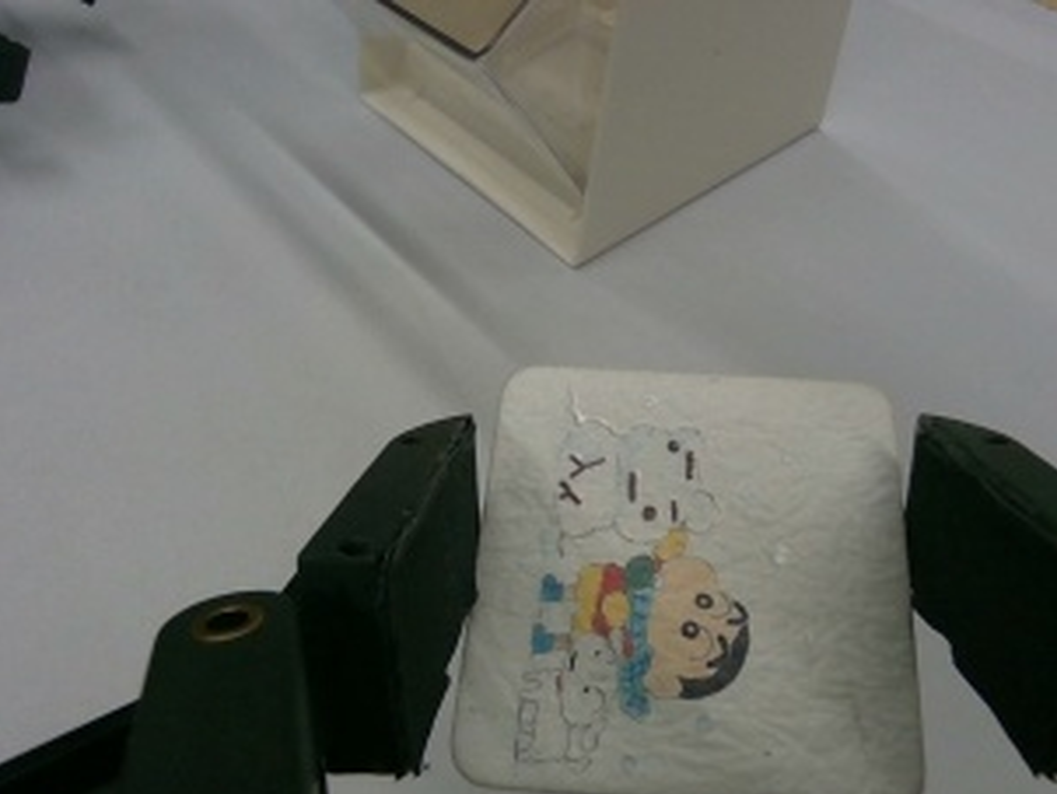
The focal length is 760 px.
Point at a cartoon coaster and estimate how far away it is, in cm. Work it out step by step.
Location: (691, 655)
Edge pixels: (479, 575), (909, 601)
Size in pixels = √((909 - 479)² + (601 - 575)²) = 431 px
Actual size ≈ 5.0 cm
Depth = focal length · actual size / size in pixels = 760 · 5.0 / 431 = 8.8 cm
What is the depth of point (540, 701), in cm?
8.3
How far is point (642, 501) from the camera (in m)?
0.09
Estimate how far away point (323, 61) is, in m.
0.33
